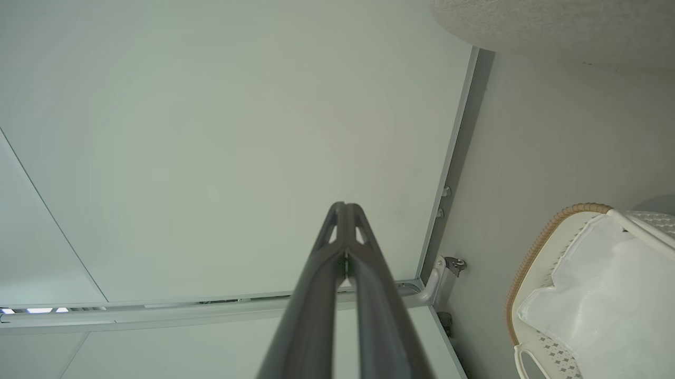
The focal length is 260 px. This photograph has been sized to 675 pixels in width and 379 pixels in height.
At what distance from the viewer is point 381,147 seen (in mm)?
764

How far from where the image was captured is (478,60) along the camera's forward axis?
68.0 cm

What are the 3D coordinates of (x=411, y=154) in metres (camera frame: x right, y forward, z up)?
(0.220, 0.786, 0.161)

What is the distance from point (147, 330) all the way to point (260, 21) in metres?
0.992

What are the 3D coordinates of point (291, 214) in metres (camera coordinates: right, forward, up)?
(-0.151, 0.839, -0.022)

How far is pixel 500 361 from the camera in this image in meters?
0.720

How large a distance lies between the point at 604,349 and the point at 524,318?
116 millimetres

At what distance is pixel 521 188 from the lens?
0.628 metres

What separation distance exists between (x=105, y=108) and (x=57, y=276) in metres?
0.657

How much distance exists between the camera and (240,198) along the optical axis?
2.544 ft

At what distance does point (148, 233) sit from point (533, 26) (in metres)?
0.981

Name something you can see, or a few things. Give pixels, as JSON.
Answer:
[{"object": "panel frames", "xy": [451, 158]}]

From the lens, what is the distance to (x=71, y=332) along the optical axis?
2.669 feet

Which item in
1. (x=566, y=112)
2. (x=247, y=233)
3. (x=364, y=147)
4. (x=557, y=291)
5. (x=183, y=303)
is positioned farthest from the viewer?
(x=183, y=303)

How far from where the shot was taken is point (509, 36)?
262mm

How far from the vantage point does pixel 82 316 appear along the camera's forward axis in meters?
0.849

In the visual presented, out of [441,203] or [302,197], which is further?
[441,203]

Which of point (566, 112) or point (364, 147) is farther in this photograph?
point (364, 147)
